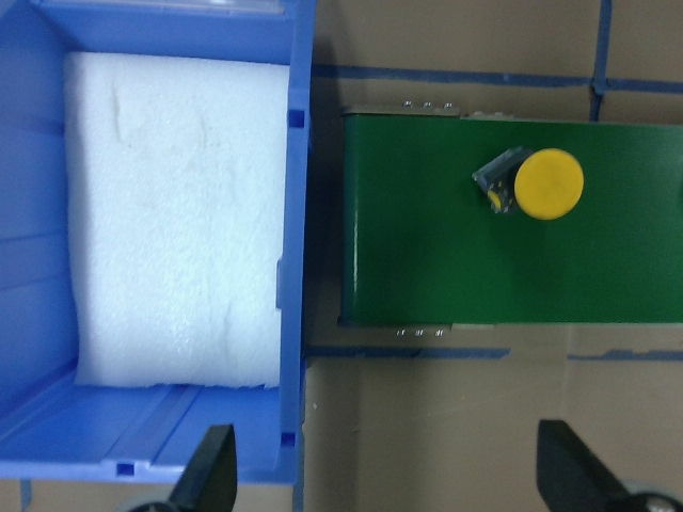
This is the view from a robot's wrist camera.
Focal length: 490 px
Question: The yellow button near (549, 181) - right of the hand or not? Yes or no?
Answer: Yes

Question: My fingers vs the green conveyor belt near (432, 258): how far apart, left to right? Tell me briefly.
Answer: 51 mm to the right, approximately.

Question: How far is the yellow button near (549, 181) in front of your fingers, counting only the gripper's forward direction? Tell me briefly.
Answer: 160 mm ahead.

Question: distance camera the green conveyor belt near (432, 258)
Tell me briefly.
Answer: Depth: 353 mm.

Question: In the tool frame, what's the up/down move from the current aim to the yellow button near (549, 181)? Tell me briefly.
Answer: A correction of 89 mm up.

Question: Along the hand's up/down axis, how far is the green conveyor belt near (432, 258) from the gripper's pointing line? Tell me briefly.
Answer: The green conveyor belt near (432, 258) is 36 mm up.

